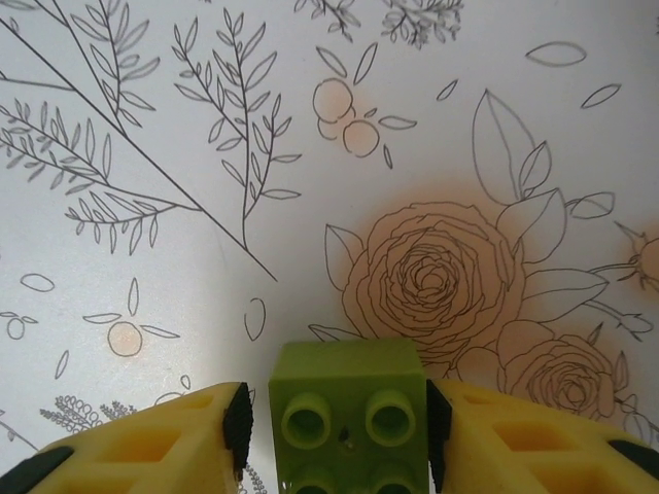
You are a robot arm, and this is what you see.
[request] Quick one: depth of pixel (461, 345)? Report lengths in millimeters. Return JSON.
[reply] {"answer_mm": 97}
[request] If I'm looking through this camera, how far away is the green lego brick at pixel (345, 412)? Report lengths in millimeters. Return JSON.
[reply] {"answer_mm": 79}
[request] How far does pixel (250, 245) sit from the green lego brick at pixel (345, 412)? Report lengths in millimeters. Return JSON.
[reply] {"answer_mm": 43}
